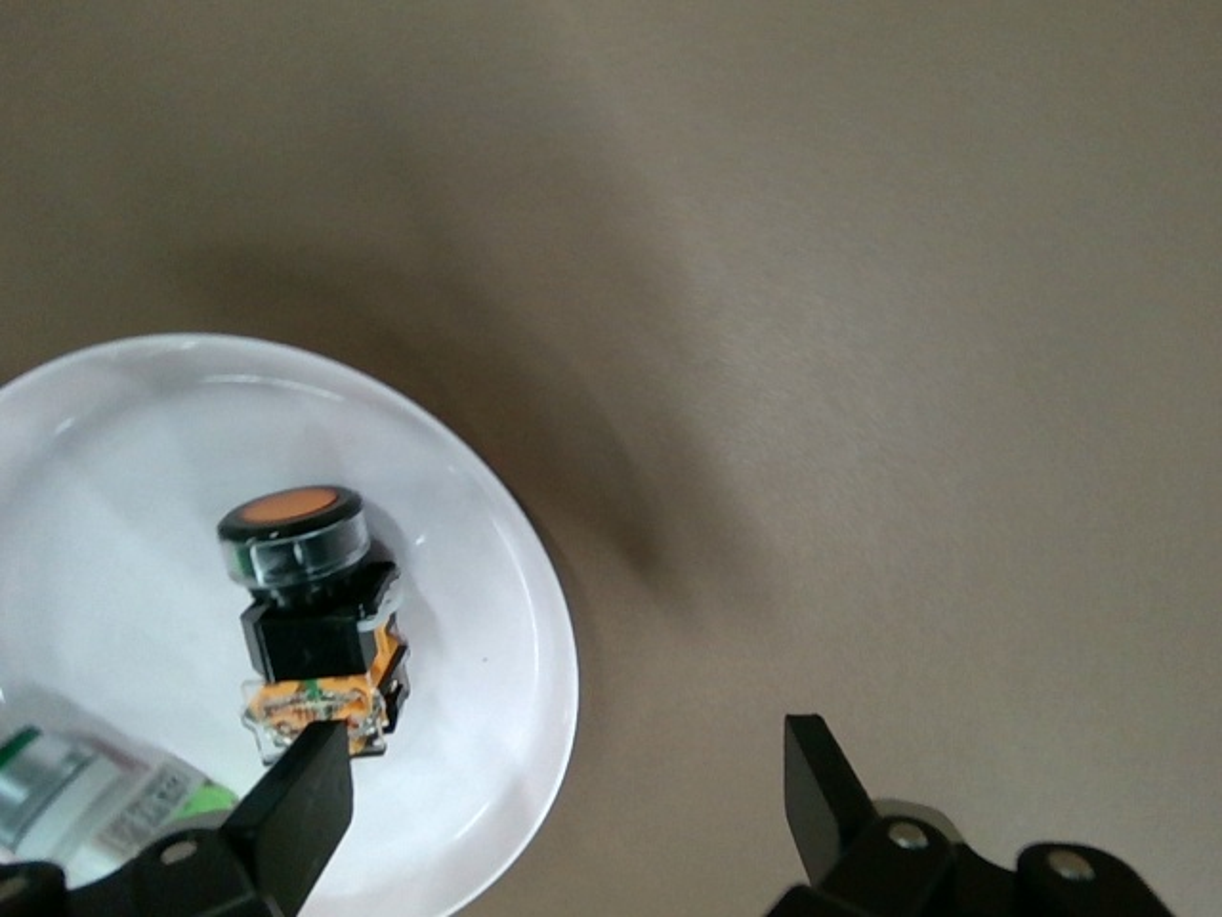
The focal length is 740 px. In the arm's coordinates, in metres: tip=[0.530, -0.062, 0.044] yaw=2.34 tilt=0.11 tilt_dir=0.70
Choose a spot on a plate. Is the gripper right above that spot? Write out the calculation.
Plate: pixel (487, 629)
Where the gripper would land: (574, 656)
Offset right in the picture ≈ -0.025 m
Offset up in the picture ≈ 0.001 m
Picture right, in the arm's axes = (cos(yaw), sin(yaw)) = (cos(2.34), sin(2.34)) = (-0.696, 0.718)
Picture up, in the arm's axes = (-sin(yaw), cos(yaw)) = (-0.718, -0.696)
Move = offset right × picture right + offset up × picture up = -0.025 × (-0.696, 0.718) + 0.001 × (-0.718, -0.696) = (0.017, -0.019) m
Goal = tip + move = (0.530, -0.062) + (0.017, -0.019) = (0.547, -0.081) m
Length of the move = √(0.017² + (-0.019)²) = 0.025 m
Lined up (within 0.02 m)? 0.025 ≥ 0.02, so no
